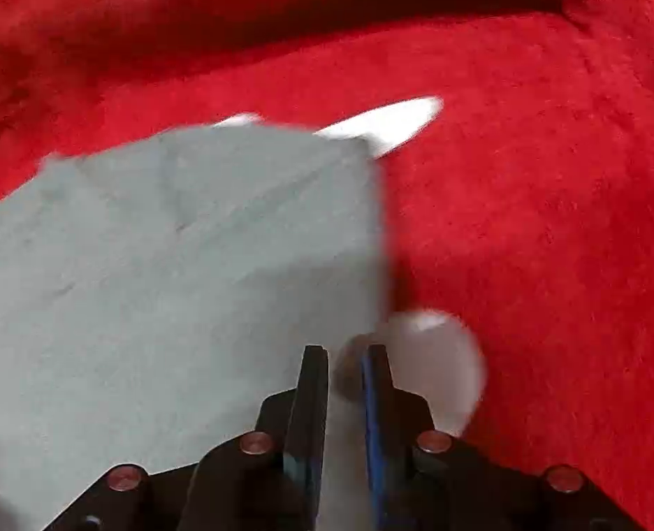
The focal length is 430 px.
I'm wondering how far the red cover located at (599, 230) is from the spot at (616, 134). 0.054 meters
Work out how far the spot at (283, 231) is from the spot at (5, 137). 0.228 meters
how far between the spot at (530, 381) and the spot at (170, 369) 0.158 meters
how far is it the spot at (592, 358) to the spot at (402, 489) 0.130 meters
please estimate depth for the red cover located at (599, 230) 0.167 meters
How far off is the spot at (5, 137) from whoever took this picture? 0.232 meters
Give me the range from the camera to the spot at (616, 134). 0.173 meters
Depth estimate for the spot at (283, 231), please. 0.182 meters
